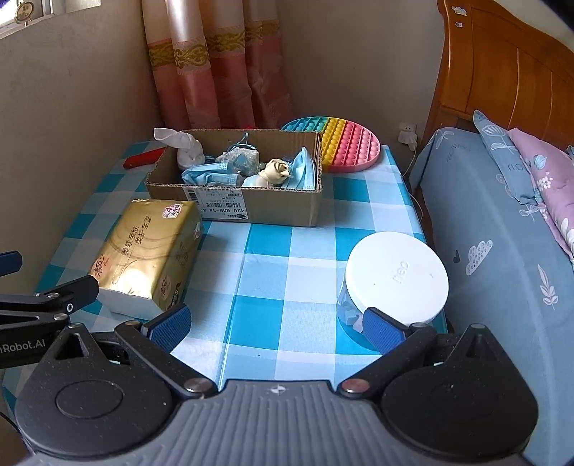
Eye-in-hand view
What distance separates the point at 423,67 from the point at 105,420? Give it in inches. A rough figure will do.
51in.
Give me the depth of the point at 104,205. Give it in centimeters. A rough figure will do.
40cm.
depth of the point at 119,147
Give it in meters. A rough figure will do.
0.49m.
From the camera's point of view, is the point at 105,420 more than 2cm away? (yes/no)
Yes.
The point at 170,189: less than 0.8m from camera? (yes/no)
Yes.
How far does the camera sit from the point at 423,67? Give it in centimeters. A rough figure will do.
82cm.
